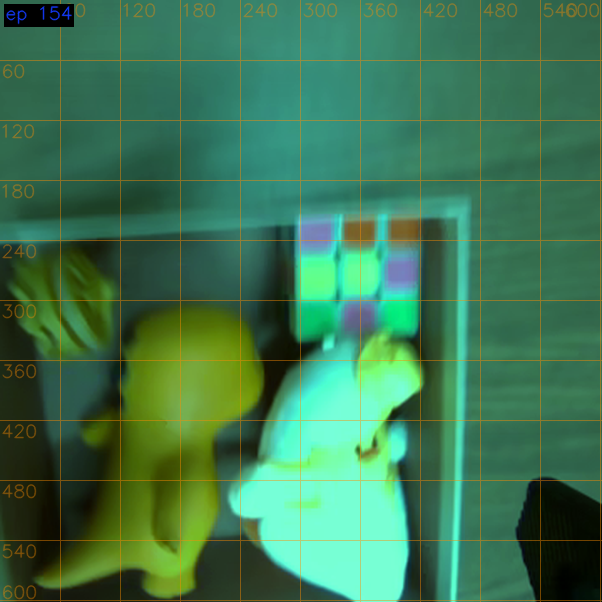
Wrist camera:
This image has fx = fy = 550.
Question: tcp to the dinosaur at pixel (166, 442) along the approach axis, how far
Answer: That'd be 5 inches.

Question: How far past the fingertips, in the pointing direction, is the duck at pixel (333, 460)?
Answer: Approx. 4 inches.

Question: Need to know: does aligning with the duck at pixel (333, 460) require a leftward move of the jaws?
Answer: no

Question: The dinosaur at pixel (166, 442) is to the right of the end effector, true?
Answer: no

